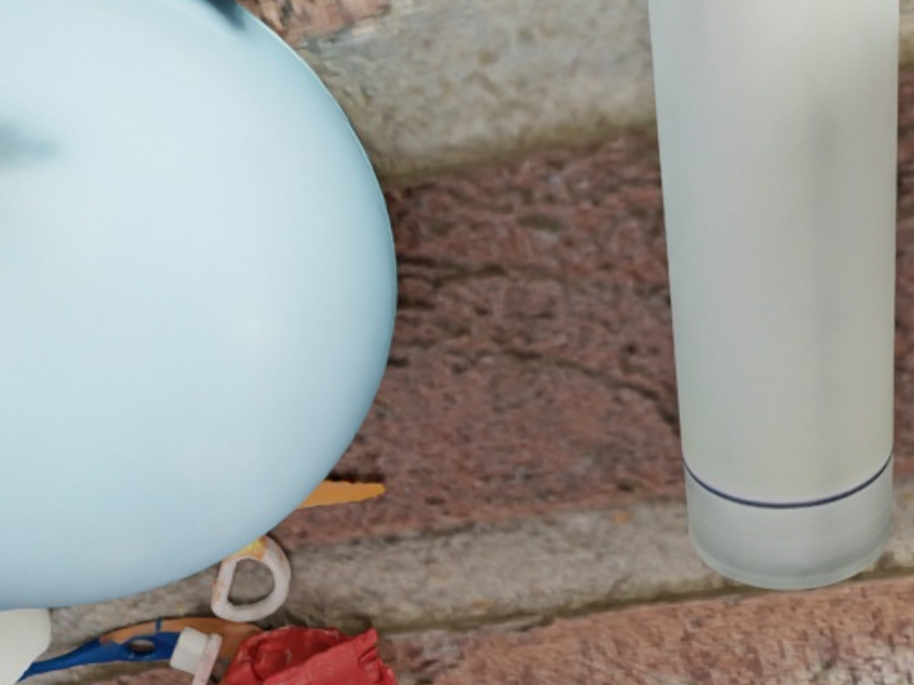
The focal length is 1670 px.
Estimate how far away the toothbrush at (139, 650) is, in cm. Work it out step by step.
Edges: (21, 678), (259, 630)
Actual size across the view ≈ 10.5 cm
Apparent size = √((259 - 21)² + (678 - 630)²) = 243 px
Depth = focal length · actual size / apparent size = 1670 · 10.5 / 243 = 72.2 cm
